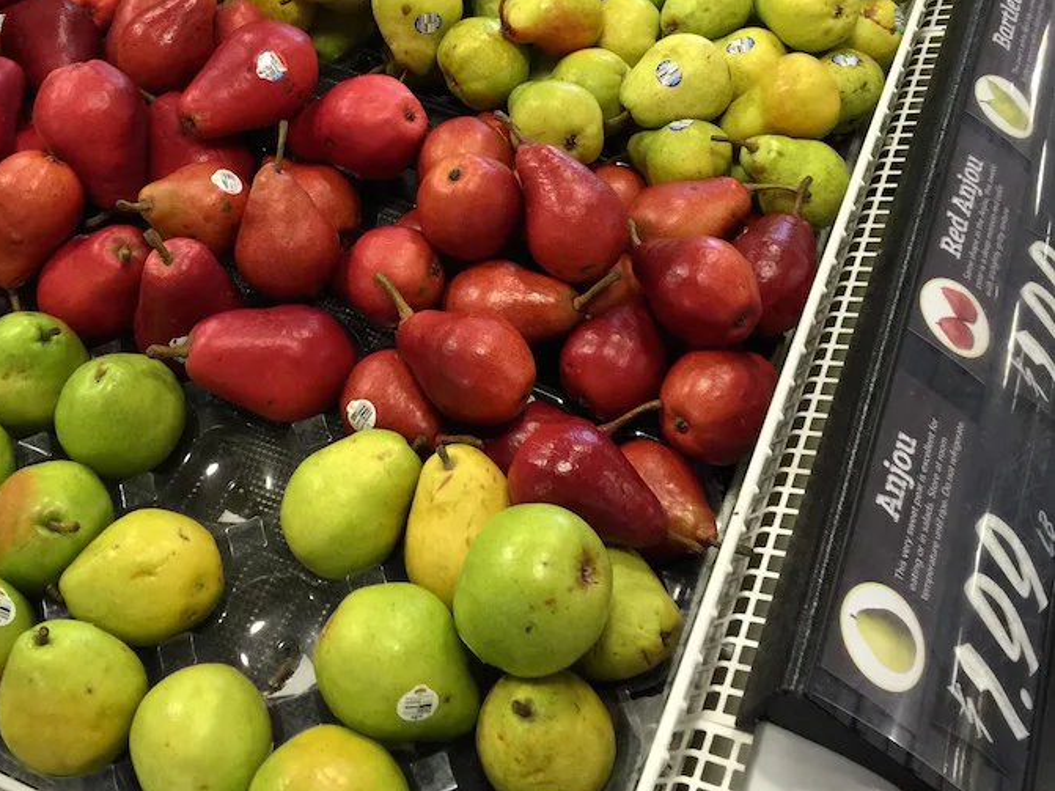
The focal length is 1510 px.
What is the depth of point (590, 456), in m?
0.747
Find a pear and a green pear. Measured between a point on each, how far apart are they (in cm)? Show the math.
Pear: at (68, 699), depth ≈ 71.4 cm
Green pear: at (200, 747), depth ≈ 70.2 cm
Offset across the image ≈ 6.7 cm
Depth offset = 71.4 - 70.2 = 1.2 cm
Straight-line distance = √(offset across the image² + depth offset²) = √(6.7² + 1.2²) = 6.8 cm
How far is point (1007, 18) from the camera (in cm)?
92.5
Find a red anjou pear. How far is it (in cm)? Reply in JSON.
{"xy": [268, 359], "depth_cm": 83.9}
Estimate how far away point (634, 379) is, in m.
0.834
